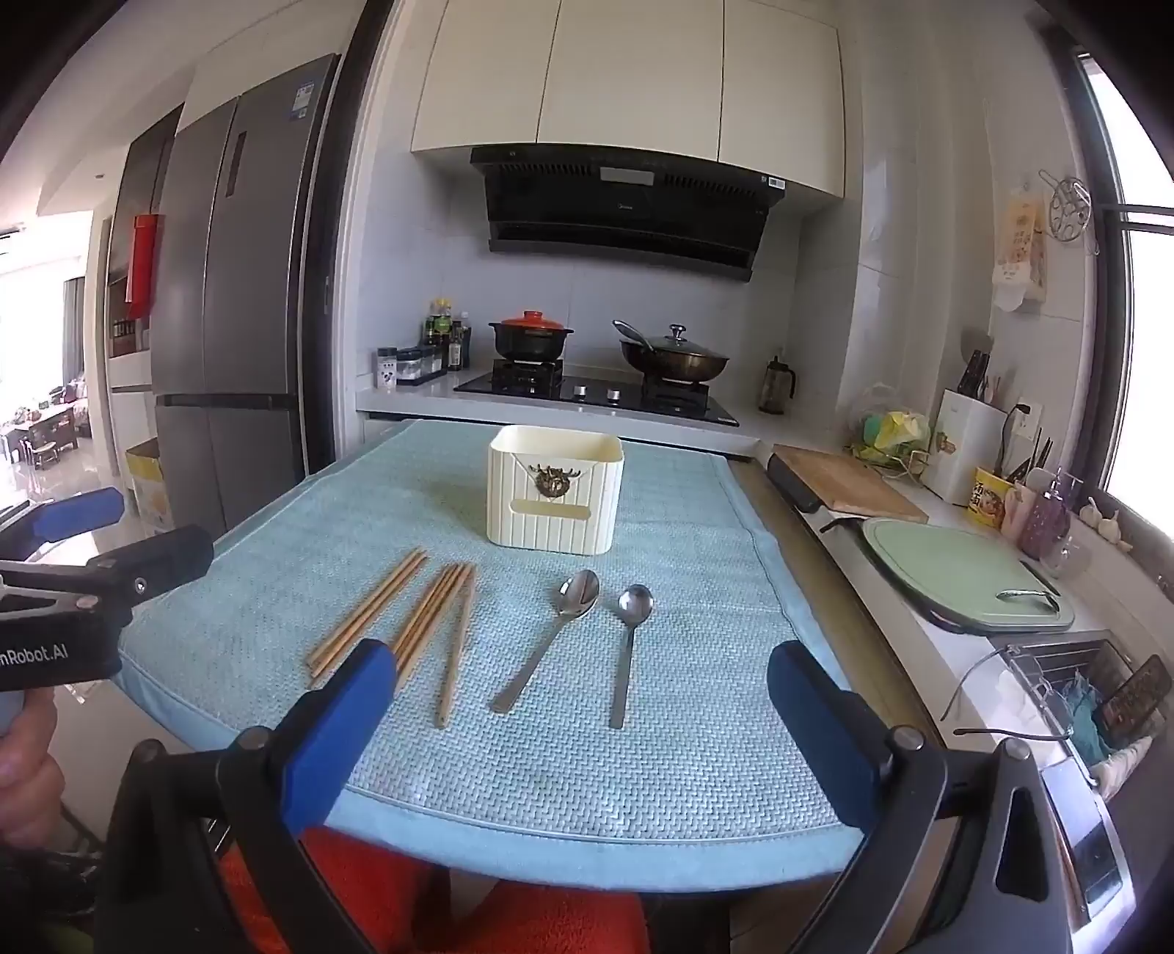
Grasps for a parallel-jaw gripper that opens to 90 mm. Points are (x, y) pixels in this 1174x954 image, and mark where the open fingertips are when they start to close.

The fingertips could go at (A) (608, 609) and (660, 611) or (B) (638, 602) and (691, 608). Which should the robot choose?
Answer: A

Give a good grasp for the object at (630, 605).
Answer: [[610, 605], [660, 615]]

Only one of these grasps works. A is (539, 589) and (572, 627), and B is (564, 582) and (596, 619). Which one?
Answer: B

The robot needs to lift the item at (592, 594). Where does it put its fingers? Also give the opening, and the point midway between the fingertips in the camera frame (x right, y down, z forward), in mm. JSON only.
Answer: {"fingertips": [[551, 597], [606, 602]], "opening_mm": 59, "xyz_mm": [-1, 98, 474]}

